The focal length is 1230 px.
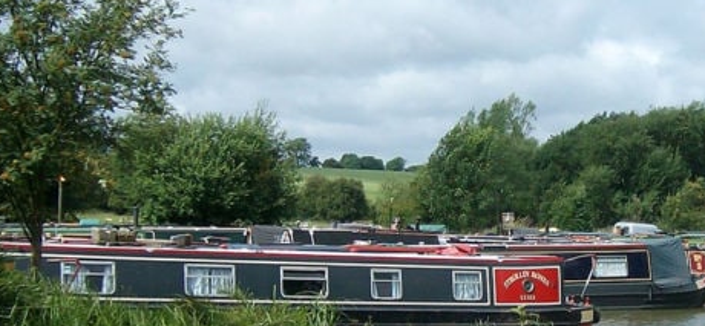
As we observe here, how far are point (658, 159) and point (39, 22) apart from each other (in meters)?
52.3

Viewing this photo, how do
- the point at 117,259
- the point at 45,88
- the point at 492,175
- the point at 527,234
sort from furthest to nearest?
the point at 492,175, the point at 527,234, the point at 117,259, the point at 45,88

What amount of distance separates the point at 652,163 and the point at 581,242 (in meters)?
31.8

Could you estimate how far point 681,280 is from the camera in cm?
3042

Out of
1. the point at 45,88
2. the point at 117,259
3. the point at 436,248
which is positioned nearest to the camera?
the point at 45,88

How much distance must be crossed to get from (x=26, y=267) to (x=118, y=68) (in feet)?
21.5

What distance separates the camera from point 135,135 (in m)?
13.5

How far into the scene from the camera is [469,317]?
20.4 meters

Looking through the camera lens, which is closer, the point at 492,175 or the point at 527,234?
the point at 527,234

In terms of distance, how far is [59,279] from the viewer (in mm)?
18327

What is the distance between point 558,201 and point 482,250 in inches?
1384

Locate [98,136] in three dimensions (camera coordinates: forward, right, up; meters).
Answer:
(13.34, -2.64, 0.28)

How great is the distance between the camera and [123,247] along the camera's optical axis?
63.1 ft

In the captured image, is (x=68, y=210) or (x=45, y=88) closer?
(x=45, y=88)

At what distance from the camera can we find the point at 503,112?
251 feet

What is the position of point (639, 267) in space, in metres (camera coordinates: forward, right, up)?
(29.62, 7.01, -2.56)

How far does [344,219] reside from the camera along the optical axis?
213 feet

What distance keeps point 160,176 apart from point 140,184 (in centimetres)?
67

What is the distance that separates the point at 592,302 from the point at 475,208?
2337 centimetres

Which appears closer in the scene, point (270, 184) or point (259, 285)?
point (259, 285)

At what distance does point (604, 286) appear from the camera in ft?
95.4

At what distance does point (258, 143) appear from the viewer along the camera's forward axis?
3400 centimetres

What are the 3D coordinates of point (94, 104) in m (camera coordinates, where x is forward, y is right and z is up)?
(13.06, -2.63, 0.60)
